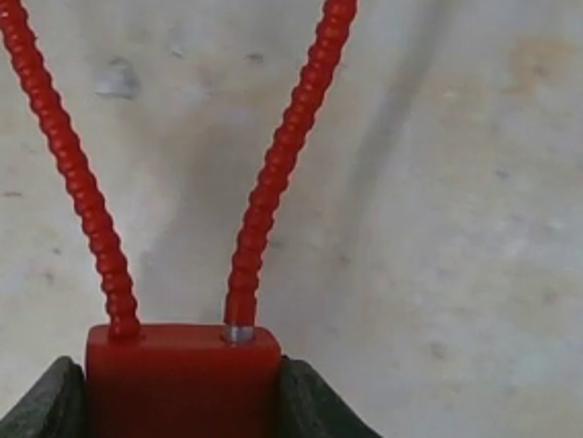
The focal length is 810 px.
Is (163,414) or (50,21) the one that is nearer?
(163,414)

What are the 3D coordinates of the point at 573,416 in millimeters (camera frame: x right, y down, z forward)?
(62, 44, 182)

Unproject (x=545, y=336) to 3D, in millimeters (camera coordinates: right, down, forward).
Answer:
(54, 25, 178)

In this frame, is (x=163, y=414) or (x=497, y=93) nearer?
(x=163, y=414)

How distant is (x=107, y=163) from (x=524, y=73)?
0.087 metres

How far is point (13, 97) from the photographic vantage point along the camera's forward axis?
0.550ft

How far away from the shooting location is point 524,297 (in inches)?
6.94

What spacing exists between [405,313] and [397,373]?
0.046ft

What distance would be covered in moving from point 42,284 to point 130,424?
5.9 centimetres

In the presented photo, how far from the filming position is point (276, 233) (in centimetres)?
17.4

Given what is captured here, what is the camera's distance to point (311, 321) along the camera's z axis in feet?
0.583

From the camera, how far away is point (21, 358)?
18.0cm

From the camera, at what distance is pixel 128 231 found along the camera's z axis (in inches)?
6.83

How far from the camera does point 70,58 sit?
0.166 meters

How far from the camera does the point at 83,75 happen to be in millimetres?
167

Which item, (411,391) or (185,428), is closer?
(185,428)

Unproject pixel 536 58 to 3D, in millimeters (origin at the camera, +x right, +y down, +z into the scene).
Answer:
(48, -31, 166)

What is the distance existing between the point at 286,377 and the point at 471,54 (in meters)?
0.077

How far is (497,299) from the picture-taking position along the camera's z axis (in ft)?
0.579

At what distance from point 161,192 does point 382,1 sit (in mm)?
60
